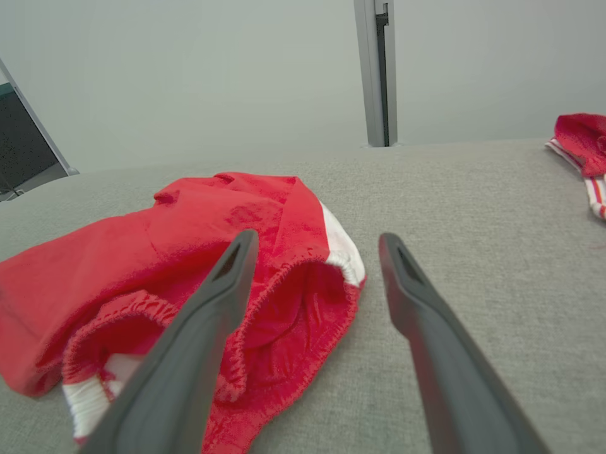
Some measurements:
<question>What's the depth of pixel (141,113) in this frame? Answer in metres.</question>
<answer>0.81 metres.</answer>
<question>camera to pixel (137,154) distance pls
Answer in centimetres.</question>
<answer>91 centimetres.</answer>
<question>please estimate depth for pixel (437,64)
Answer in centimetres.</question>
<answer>54 centimetres.</answer>
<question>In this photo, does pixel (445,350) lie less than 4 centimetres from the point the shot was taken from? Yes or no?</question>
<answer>No.</answer>
